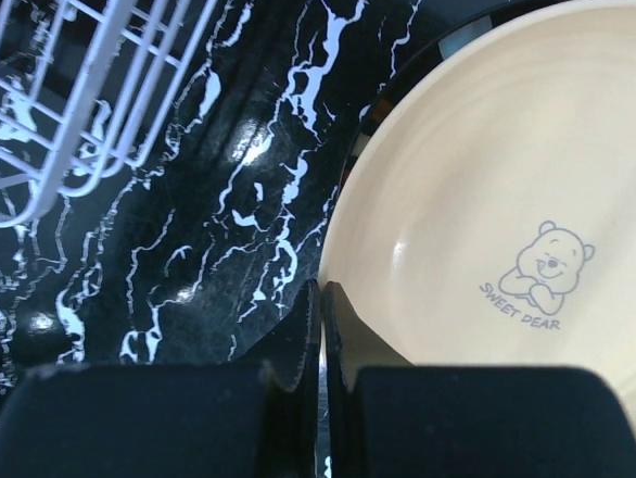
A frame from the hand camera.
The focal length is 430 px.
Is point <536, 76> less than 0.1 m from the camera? No.
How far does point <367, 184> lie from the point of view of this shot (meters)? 0.147 m.
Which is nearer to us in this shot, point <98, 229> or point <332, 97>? Point <332, 97>.
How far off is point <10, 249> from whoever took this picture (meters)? 0.297 m.
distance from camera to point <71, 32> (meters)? 0.255 m.
